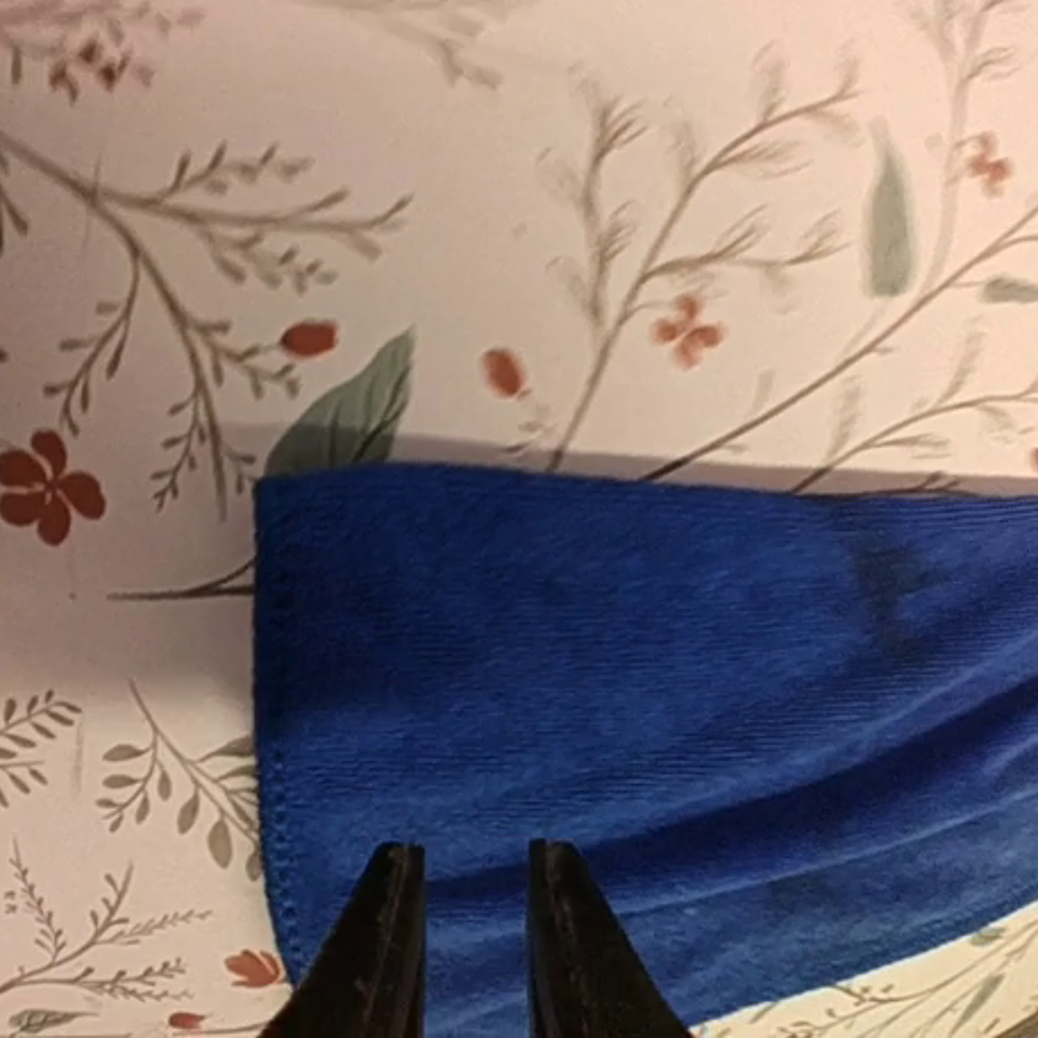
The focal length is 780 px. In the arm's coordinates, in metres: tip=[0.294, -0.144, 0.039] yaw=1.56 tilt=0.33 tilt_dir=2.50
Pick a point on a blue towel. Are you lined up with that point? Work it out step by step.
Blue towel: at (827, 732)
Going straight down, the gripper lands at: (436, 745)
Error right in the picture ≈ 0.081 m
Error up in the picture ≈ -0.009 m
Picture right, in the arm's axes = (cos(yaw), sin(yaw)) = (cos(1.56), sin(1.56)) = (0.011, 1.000)
Picture up, in the arm's axes = (-sin(yaw), cos(yaw)) = (-1.000, 0.011)
Move = error right · picture right + error up · picture up = 0.081 · (0.011, 1.000) + (-0.009) · (-1.000, 0.011) = (0.010, 0.081) m
Target = tip + move = (0.294, -0.144) + (0.010, 0.081) = (0.304, -0.063) m
Length of the move = √(0.010² + 0.081²) = 0.082 m
Lined up (within 0.02 m)? 0.082 ≥ 0.02, so no
